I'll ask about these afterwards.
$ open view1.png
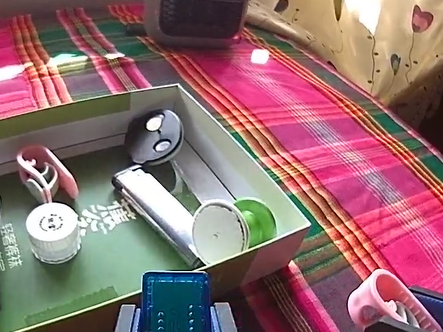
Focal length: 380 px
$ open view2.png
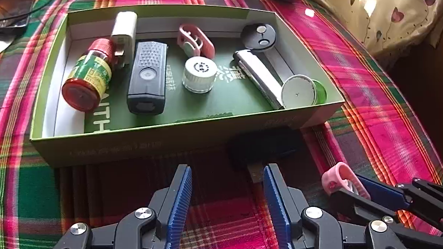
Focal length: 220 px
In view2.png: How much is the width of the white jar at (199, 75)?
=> It's about 0.027 meters across.
